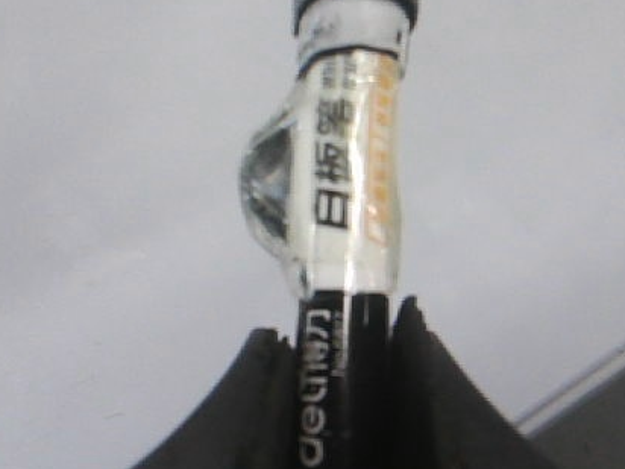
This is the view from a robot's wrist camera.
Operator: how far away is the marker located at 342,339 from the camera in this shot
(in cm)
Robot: about 11.6 cm
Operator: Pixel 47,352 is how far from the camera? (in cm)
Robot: about 33.6 cm
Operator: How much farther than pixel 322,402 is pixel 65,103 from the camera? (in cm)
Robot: about 18.3 cm
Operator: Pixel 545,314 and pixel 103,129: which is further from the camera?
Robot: pixel 545,314
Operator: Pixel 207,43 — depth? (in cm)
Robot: about 30.6 cm
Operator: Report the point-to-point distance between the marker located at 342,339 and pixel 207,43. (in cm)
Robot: about 21.8 cm
